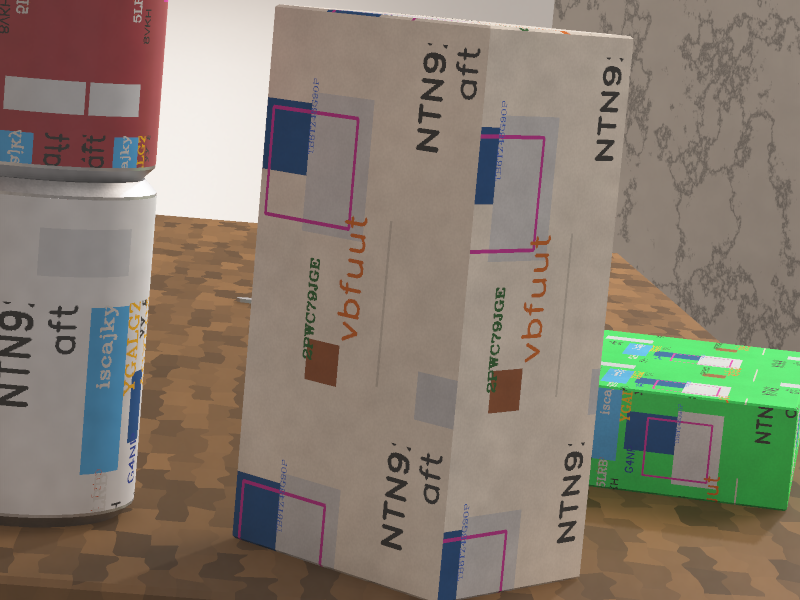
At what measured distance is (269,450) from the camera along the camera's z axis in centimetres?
74.6

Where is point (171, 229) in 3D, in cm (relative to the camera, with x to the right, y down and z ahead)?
(-15.8, -4.9, 163.6)

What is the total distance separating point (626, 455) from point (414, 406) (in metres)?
0.202

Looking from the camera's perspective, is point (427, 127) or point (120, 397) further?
point (120, 397)

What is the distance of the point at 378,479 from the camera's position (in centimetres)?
71.3

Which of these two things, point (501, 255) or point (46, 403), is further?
point (46, 403)

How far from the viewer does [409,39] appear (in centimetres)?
69.8

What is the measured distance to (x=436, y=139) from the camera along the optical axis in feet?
2.271

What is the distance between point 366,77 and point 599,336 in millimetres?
109

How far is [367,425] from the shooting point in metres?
0.716

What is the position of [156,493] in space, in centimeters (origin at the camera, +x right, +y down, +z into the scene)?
(-8.4, 6.6, 81.3)

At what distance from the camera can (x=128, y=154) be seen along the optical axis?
0.745 metres

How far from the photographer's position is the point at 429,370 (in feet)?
2.288

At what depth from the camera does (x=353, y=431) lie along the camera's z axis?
72.0 cm

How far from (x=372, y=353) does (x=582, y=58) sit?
108 mm

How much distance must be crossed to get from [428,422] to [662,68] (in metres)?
5.134

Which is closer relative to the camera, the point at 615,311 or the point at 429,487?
the point at 429,487
